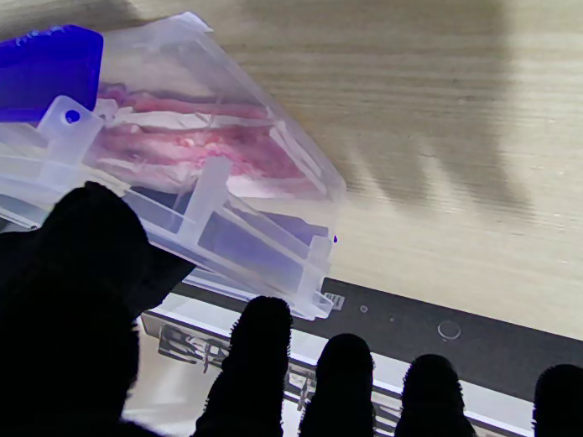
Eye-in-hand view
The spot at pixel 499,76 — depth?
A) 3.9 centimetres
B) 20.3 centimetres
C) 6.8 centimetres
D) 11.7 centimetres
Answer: D
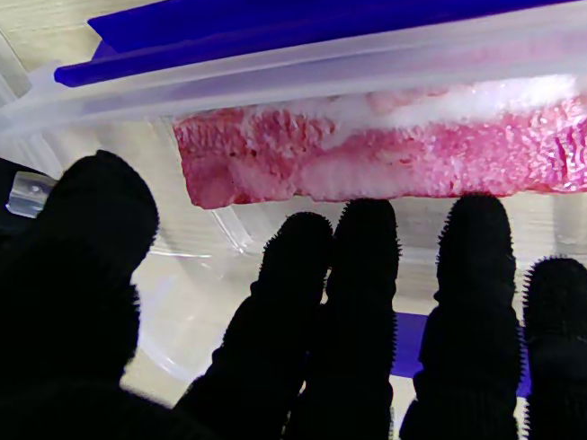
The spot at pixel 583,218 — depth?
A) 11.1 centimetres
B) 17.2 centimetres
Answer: B
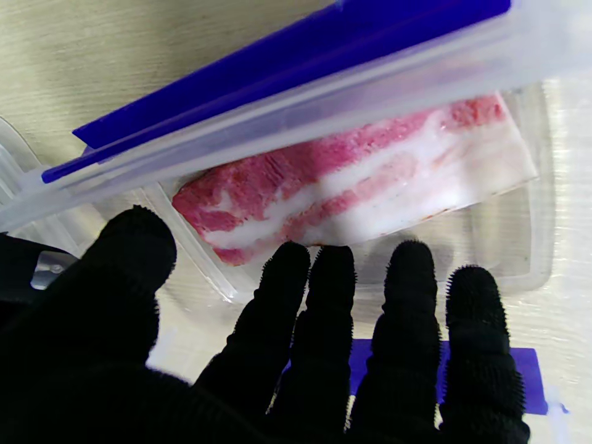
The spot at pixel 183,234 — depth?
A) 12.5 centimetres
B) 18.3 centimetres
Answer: B
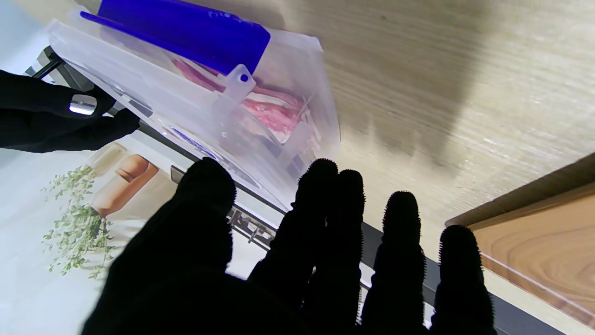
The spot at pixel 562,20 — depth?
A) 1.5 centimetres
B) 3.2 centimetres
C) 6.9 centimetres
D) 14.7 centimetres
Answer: C
